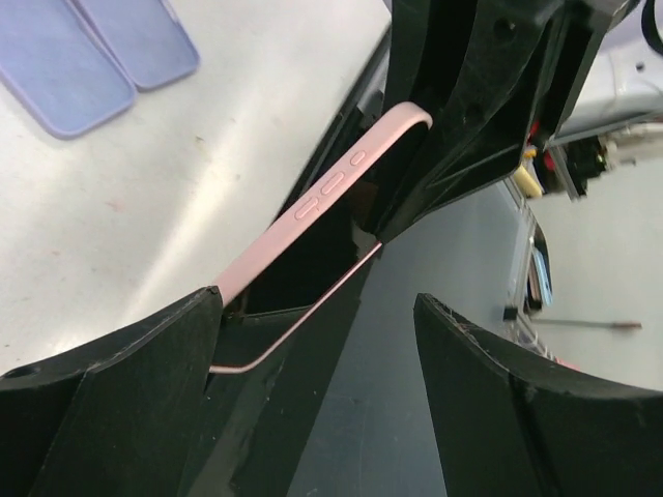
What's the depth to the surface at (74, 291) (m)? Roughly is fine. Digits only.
0.29
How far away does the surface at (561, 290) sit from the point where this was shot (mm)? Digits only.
2476
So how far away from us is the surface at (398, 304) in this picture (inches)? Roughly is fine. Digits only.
22
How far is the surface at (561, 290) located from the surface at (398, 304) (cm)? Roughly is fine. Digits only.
234
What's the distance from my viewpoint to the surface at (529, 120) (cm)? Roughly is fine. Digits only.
17
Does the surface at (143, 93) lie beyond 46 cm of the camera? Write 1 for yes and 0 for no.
0
